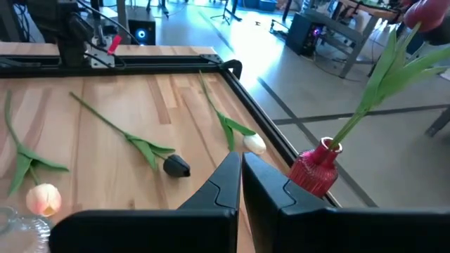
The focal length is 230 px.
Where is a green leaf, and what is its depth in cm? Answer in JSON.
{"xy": [232, 123], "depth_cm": 45.6}
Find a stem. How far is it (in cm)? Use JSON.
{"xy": [79, 99], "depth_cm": 46.1}
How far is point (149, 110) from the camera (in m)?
0.478
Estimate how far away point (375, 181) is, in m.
1.601
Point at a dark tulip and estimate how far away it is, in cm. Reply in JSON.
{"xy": [176, 167], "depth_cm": 34.3}
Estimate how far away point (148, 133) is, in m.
0.425
